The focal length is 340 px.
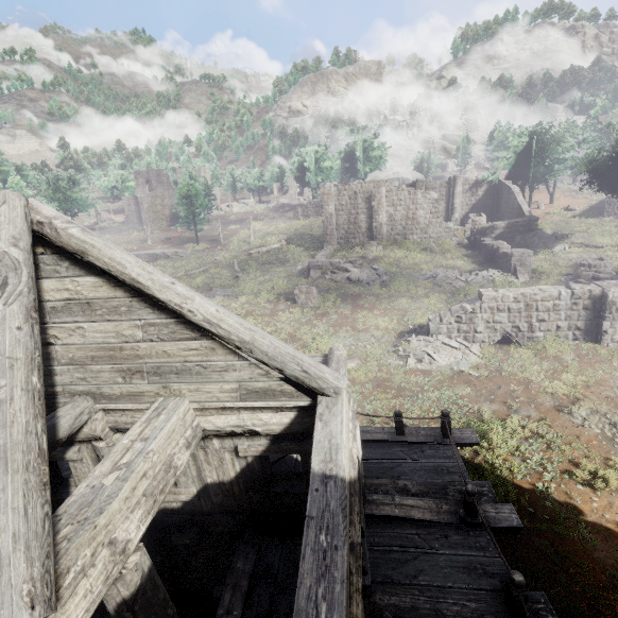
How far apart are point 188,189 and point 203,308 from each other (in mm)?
49583

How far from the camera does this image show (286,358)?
4949mm

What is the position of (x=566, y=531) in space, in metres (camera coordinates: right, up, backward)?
(5.79, -4.98, -7.67)

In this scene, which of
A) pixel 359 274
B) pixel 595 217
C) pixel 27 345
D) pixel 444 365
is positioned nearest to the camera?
pixel 27 345

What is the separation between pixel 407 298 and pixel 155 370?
1831 centimetres

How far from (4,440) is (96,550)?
4.67 feet

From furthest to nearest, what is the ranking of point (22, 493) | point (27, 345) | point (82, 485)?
1. point (82, 485)
2. point (27, 345)
3. point (22, 493)

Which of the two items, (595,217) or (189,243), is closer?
(595,217)

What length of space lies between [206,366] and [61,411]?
229 cm

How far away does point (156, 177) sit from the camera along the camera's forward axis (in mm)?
67800

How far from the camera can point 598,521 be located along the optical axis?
785 cm

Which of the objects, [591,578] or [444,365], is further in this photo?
[444,365]

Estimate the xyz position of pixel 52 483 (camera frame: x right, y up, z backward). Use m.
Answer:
(-4.93, -3.35, -6.77)

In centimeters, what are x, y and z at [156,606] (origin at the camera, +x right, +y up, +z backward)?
(-184, -360, -428)

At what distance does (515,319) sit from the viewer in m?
14.9

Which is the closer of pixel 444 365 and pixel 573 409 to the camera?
pixel 573 409

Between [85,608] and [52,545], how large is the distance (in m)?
0.80

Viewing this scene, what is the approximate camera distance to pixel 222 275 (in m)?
31.6

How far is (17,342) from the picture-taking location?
11.6 feet

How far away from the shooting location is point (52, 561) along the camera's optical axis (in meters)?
2.89

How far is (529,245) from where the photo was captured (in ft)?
99.5

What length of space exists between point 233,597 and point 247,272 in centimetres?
2809

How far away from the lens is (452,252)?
30586 millimetres
